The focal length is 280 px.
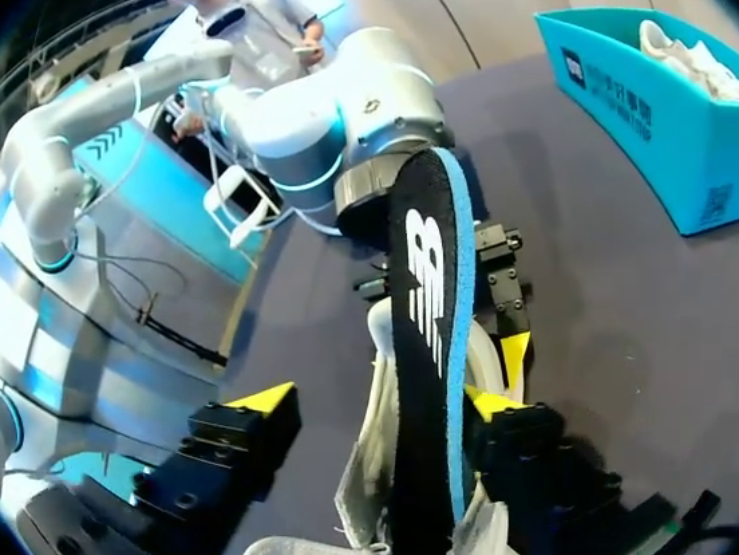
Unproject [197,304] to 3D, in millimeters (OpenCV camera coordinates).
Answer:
(-1450, 222, 2054)

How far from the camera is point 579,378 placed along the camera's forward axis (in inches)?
6.06

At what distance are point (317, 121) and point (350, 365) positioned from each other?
0.828 feet

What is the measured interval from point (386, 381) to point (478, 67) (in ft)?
5.91

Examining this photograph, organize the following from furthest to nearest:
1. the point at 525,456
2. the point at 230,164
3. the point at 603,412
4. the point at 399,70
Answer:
1. the point at 230,164
2. the point at 399,70
3. the point at 603,412
4. the point at 525,456

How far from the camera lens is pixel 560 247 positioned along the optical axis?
214mm

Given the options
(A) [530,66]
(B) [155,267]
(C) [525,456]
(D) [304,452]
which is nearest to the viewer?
(C) [525,456]

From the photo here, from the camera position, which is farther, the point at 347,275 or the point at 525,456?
the point at 347,275

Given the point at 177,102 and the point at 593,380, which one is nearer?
the point at 593,380

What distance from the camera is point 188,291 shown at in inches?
78.82

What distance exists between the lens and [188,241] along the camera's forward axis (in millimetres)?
2061

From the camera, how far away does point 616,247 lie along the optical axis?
0.18 metres

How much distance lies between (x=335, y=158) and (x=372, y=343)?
0.706 feet

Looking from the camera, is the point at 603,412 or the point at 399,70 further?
the point at 399,70

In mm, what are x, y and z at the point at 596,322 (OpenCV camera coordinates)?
(175, 34, 165)

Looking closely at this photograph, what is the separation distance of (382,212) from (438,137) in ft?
0.35

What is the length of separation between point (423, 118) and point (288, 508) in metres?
0.40

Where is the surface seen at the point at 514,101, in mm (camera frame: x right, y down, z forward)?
(245, -304, 367)

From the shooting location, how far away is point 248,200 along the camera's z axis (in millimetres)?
2357

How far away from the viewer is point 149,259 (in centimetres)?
175.5

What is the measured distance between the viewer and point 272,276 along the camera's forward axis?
0.49 m

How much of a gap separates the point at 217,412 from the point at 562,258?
0.27 meters

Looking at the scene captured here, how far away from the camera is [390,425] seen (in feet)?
0.50
